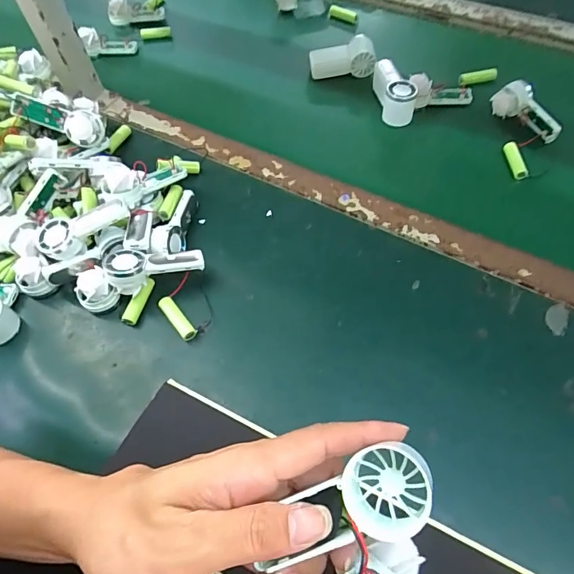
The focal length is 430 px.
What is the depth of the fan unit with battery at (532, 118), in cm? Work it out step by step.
Endpoints: (521, 79), (517, 180)
True size ≈ 12.1 cm
Apparent size = sqrt((521 - 517)^2 + (180 - 79)^2) = 101 px
Depth = focal length * true size / apparent size = 430 * 12.1 / 101 = 51.5 cm
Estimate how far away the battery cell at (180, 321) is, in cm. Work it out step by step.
Endpoints: (161, 298), (193, 339)
True size ≈ 5.1 cm
Apparent size = sqrt((193 - 161)^2 + (339 - 298)^2) = 52 px
Depth = focal length * true size / apparent size = 430 * 5.1 / 52 = 42.2 cm
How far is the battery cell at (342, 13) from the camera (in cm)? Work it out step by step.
Endpoints: (328, 10), (358, 19)
True size ≈ 4.9 cm
Apparent size = sqrt((358 - 328)^2 + (19 - 10)^2) = 31 px
Depth = focal length * true size / apparent size = 430 * 4.9 / 31 = 68.0 cm
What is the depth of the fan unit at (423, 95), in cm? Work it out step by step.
Endpoints: (373, 68), (471, 102)
True size ≈ 13.4 cm
Apparent size = sqrt((471 - 373)^2 + (102 - 68)^2) = 104 px
Depth = focal length * true size / apparent size = 430 * 13.4 / 104 = 55.4 cm
